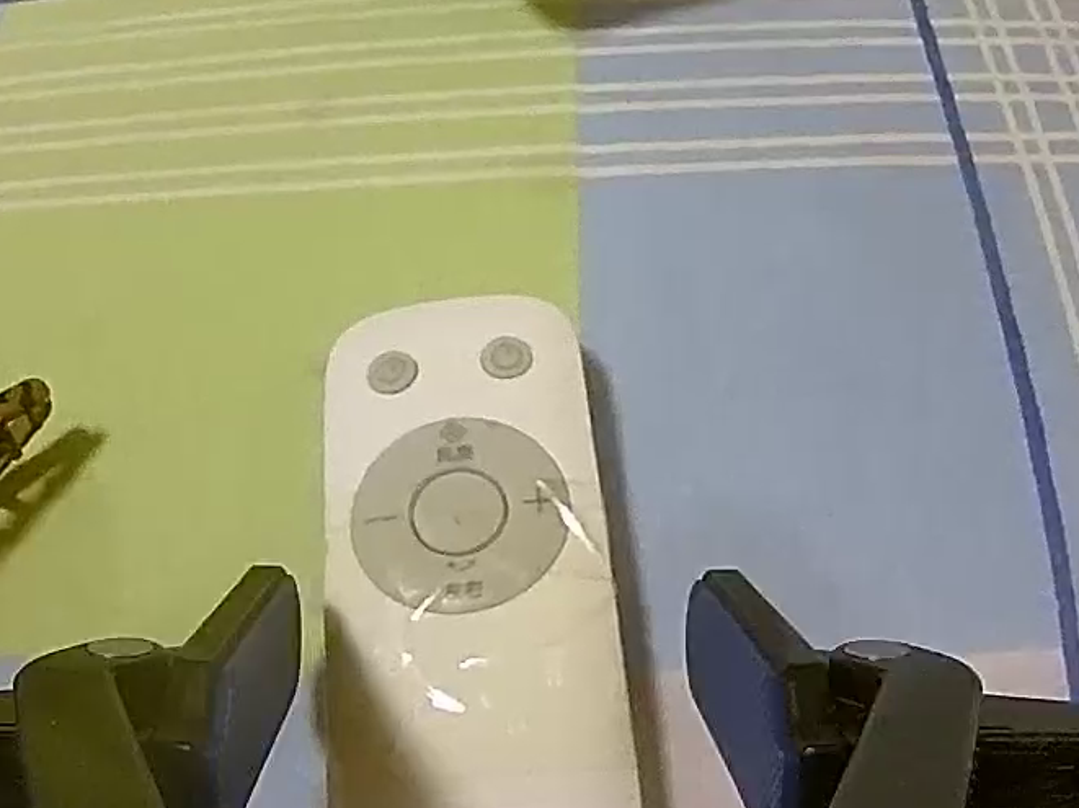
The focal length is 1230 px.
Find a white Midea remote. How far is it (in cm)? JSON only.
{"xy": [482, 784], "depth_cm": 13.0}
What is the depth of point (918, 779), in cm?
7.5
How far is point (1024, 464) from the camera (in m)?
0.185
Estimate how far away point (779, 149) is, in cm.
23.3
